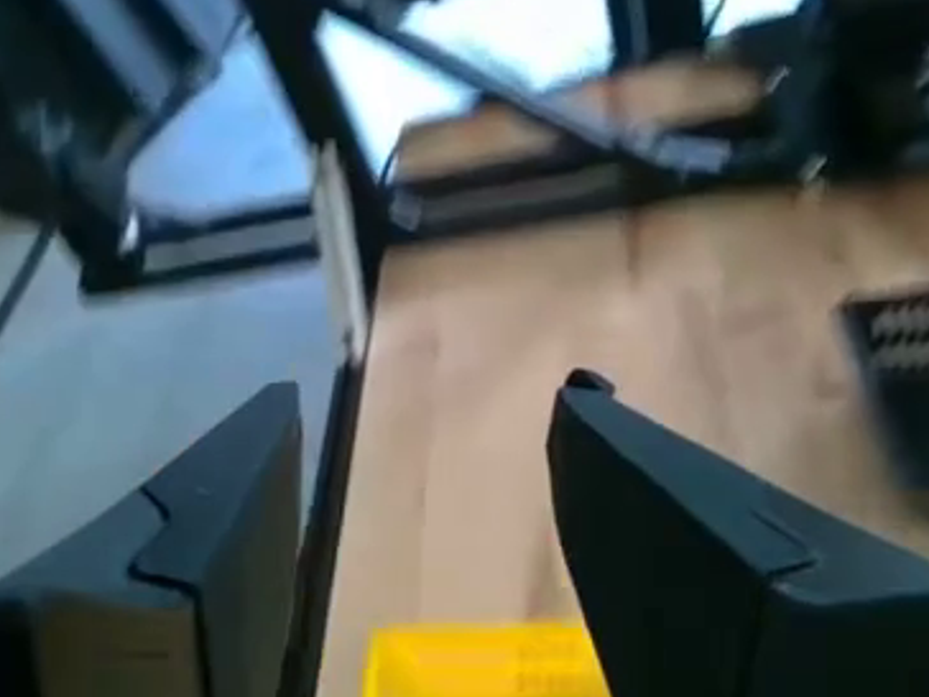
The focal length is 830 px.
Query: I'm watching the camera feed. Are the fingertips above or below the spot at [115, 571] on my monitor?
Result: Above.
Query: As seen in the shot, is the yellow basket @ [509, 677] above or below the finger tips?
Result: Below.
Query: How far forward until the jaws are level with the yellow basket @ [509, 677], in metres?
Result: 0.185 metres.
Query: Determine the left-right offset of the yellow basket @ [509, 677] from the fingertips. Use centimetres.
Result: Right 5.9 centimetres.
